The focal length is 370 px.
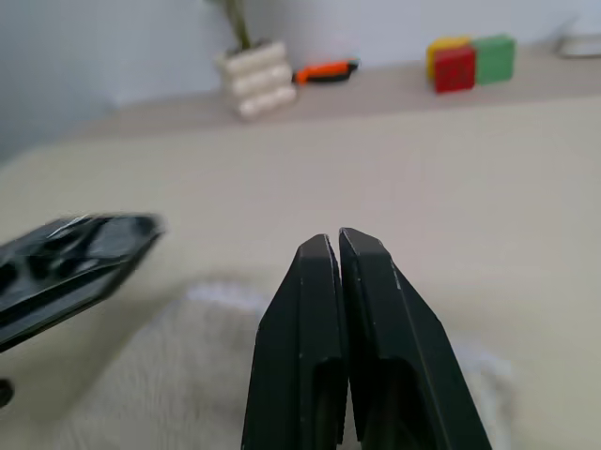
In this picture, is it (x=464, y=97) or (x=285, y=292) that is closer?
(x=285, y=292)

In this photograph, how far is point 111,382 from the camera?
179 mm

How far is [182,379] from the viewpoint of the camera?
172mm

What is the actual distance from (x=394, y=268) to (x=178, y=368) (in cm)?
14.2

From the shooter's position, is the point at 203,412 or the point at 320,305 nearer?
the point at 320,305

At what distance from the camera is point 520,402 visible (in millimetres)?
134

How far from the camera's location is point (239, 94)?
1.549ft

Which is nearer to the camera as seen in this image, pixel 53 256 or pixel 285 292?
pixel 285 292

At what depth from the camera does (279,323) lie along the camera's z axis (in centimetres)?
6.6

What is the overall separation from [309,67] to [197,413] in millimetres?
537

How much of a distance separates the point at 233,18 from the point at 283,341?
49.6 centimetres

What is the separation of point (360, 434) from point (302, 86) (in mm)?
546

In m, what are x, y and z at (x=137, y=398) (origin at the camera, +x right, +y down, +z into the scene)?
(-0.074, 0.081, 0.169)

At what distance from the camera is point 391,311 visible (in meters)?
0.064

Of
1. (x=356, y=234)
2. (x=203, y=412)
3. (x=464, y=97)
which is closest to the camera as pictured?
(x=356, y=234)

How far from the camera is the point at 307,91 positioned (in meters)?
0.536

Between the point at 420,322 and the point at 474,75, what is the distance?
1.360 ft

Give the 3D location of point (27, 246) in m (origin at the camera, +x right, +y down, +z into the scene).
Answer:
(-0.082, 0.007, 0.111)

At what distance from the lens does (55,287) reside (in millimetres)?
108

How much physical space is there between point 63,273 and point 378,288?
0.095 metres

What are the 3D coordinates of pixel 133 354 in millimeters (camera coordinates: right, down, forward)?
(-85, 67, 189)

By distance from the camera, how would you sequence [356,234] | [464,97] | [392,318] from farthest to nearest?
1. [464,97]
2. [356,234]
3. [392,318]

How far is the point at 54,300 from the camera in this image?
0.359ft
